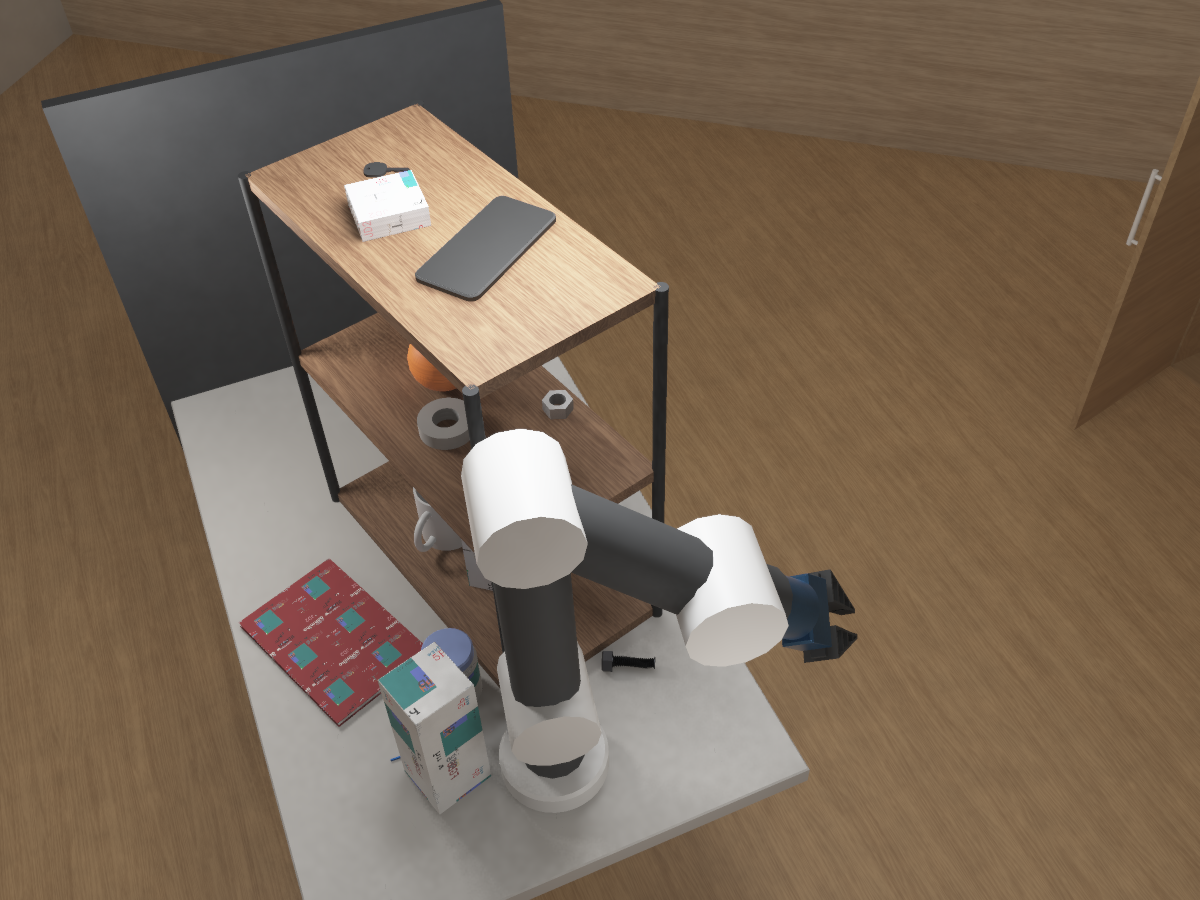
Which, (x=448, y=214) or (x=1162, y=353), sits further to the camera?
(x=1162, y=353)

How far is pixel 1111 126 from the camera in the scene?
3.237m

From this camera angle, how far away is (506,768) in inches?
54.75

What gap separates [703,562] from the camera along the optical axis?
3.621 ft

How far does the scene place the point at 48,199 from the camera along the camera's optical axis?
341.0 cm

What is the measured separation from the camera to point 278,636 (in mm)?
1555

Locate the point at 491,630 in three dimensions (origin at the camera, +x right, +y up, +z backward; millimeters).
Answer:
(-139, -232, -1544)

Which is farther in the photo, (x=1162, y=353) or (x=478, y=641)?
(x=1162, y=353)

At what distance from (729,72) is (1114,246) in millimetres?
1161

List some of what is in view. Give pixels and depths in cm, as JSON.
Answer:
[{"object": "nut", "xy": [557, 399], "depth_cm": 144.1}, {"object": "box", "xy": [387, 205], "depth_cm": 123.7}]

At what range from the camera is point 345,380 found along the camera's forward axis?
1.484 m

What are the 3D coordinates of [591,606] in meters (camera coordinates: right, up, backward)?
(-0.011, -0.204, -1.566)

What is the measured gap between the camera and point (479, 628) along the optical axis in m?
1.547

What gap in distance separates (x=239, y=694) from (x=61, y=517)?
0.655 meters

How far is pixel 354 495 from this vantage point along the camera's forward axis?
170.8cm

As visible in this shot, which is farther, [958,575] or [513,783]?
[958,575]

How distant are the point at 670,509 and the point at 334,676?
1171mm

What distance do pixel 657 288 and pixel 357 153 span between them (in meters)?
0.411
